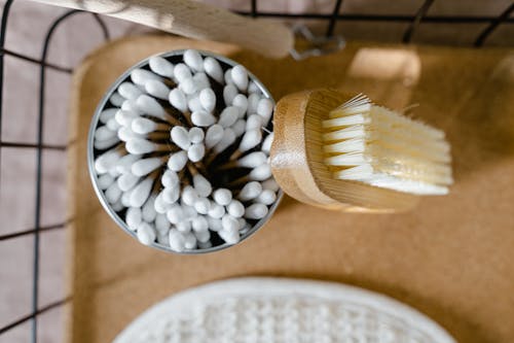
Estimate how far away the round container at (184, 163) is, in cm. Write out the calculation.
Edges: (187, 49), (187, 254)
Actual span ≈ 11.6 cm
Apparent span = 254 − 49 = 205 px
Focal length ≈ 510 px
Distance from the camera = focal length × actual span ÷ apparent span = 510 × 11.6 ÷ 205 = 28.9 cm
